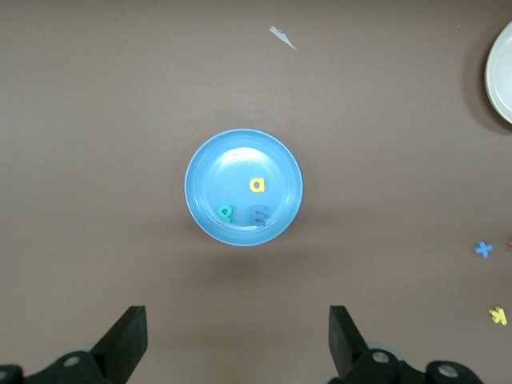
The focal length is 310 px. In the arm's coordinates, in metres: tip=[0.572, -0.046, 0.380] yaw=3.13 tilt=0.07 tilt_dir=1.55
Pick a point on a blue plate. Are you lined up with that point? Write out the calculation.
Blue plate: at (242, 178)
Spot straight below the gripper: (252, 197)
Gap right in the picture ≈ -0.016 m
Gap up in the picture ≈ 0.035 m
Picture right, in the arm's axes = (cos(yaw), sin(yaw)) = (cos(3.13), sin(3.13)) = (-1.000, 0.012)
Picture up, in the arm's axes = (-sin(yaw), cos(yaw)) = (-0.012, -1.000)
Move = gap right · picture right + gap up · picture up = -0.016 · (-1.000, 0.012) + 0.035 · (-0.012, -1.000) = (0.016, -0.035) m
Target = tip + move = (0.572, -0.046) + (0.016, -0.035) = (0.588, -0.081) m
Distance to move = √(0.016² + (-0.035)²) = 0.038 m
Lined up (within 0.02 m)? 0.038 ≥ 0.02, so no
